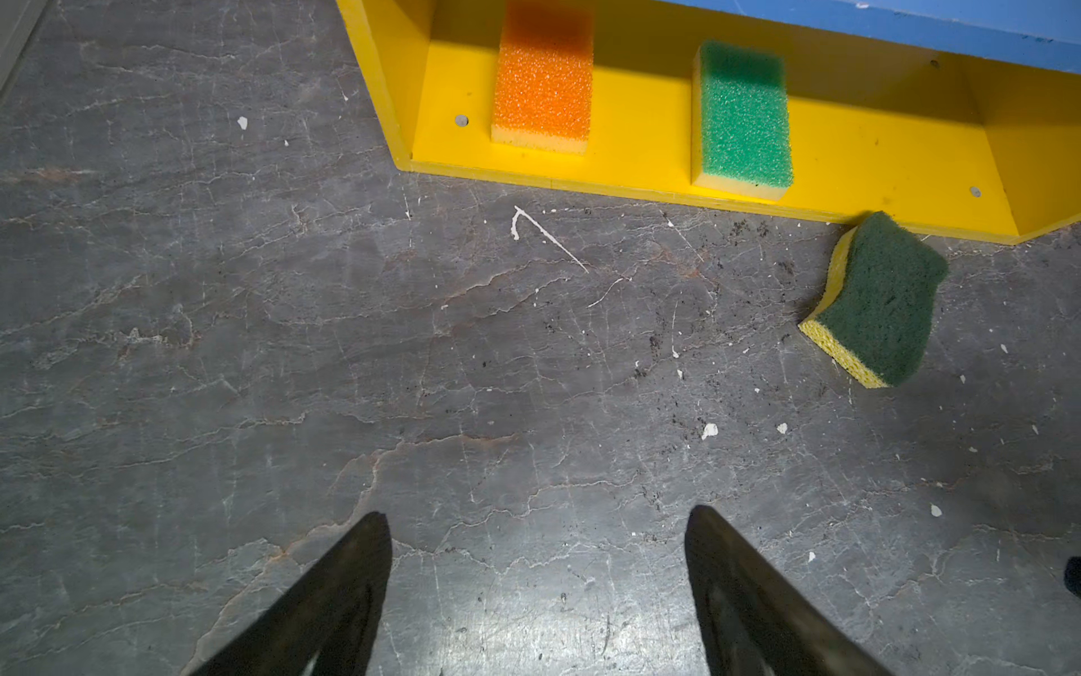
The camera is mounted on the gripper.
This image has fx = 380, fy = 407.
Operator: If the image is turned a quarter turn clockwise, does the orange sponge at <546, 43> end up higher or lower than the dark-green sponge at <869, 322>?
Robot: Higher.
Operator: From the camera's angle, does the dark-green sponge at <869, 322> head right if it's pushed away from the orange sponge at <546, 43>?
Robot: Yes.
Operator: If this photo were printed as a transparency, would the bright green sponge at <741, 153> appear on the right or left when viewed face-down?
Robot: Left.
